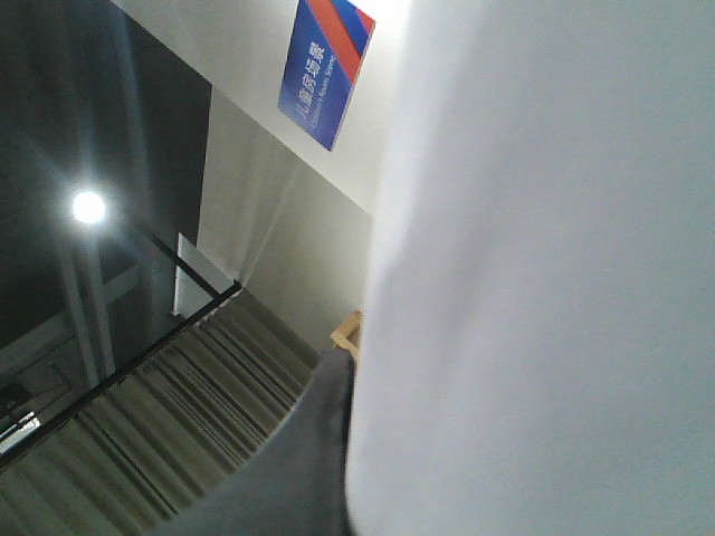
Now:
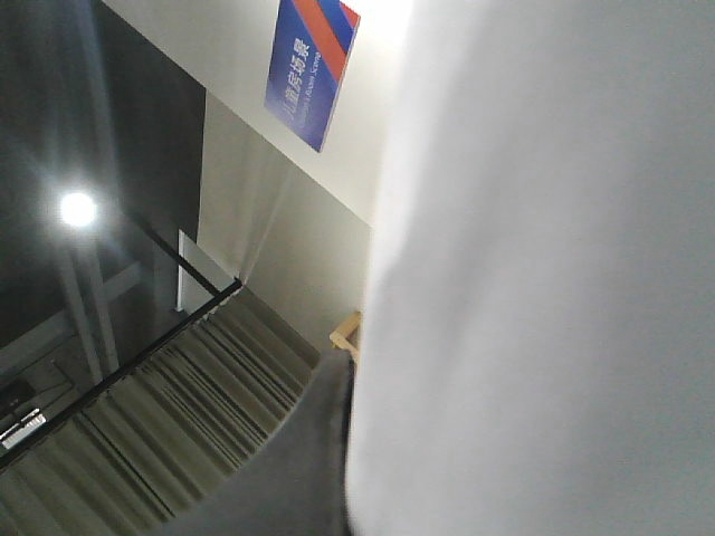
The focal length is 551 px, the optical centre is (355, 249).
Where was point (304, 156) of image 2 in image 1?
[315, 156]
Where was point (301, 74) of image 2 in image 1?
[315, 76]
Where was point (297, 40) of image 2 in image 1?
[313, 44]
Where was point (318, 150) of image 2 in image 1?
[330, 149]
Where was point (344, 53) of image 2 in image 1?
[358, 55]
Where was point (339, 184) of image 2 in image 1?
[348, 182]
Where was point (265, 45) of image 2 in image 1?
[281, 48]
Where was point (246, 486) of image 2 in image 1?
on the gripper
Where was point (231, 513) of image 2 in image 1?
on the gripper
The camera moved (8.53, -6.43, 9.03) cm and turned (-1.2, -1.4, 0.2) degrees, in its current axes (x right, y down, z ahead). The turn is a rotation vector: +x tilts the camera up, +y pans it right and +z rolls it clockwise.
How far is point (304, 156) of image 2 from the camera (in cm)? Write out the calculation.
Same point in image 1: (315, 156)
Lens distortion: small
With the camera's turn undone = (315, 156) rotated by (1.2, 1.4, -0.2) degrees = (328, 144)
Parallax in x = 328 − 304 = 24 px
Pixels from centre = 328 − 355 = -27 px
Depth = (focal length × move right − pixels from centre × move ahead) ÷ parallax = (551 × 8.53 − (-27) × 9.03) ÷ 24 = (4700.03 − (-243.81)) ÷ 24 = 4943.84 ÷ 24 = 206.0 cm
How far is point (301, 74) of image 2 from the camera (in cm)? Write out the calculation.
Same point in image 1: (315, 76)
Lens distortion: small
With the camera's turn undone = (315, 76) rotated by (1.2, 1.4, -0.2) degrees = (328, 64)
Parallax in x = 328 − 301 = 27 px
Pixels from centre = 328 − 355 = -27 px
Depth = (focal length × move right − pixels from centre × move ahead) ÷ parallax = (551 × 8.53 − (-27) × 9.03) ÷ 27 = (4700.03 − (-243.81)) ÷ 27 = 4943.84 ÷ 27 = 183.1 cm
